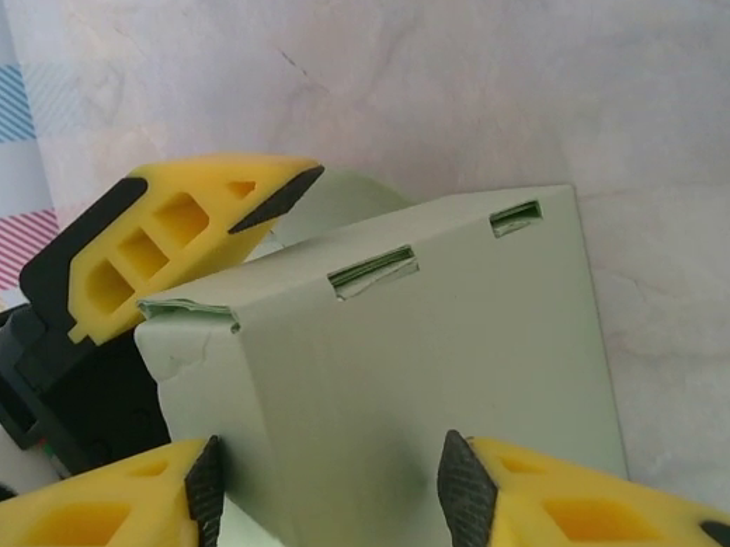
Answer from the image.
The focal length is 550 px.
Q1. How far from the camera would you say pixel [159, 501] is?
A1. about 6.7 cm

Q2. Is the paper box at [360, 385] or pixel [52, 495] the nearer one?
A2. pixel [52, 495]

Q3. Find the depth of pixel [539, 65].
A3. about 13.9 cm

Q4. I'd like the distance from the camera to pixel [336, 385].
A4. about 9.5 cm

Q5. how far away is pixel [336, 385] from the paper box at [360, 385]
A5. about 0.5 cm

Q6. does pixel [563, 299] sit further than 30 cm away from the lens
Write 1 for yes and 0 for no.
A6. 0

